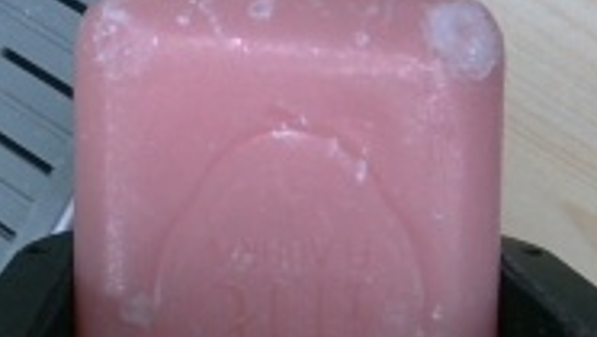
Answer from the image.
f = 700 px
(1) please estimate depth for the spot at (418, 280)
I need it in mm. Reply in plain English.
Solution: 79 mm, roughly.
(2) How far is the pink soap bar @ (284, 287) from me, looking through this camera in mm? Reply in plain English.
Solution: That's 78 mm.
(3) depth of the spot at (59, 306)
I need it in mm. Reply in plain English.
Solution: Roughly 76 mm from the viewpoint.
